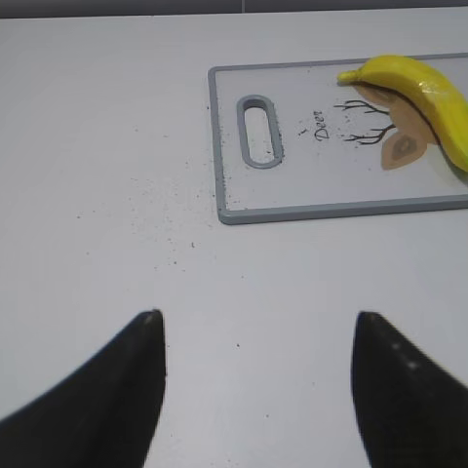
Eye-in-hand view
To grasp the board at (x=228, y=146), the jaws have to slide left.
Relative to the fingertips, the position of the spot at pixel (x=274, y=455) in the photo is lower.
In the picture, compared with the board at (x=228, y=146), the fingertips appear lower.
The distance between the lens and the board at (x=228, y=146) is 48 centimetres.
